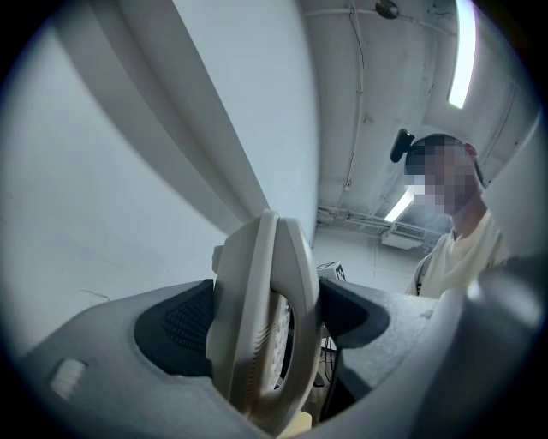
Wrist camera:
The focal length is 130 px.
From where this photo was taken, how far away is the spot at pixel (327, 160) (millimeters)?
Estimated at 2046 millimeters.
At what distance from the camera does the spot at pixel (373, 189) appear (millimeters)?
The depth is 2191 millimeters.
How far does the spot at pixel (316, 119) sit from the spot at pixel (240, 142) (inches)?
55.3 inches or so.
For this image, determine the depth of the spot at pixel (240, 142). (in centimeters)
About 30.1 centimeters from the camera.
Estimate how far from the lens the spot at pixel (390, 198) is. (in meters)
2.163 meters or so.
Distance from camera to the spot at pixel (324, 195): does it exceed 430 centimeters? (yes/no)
no
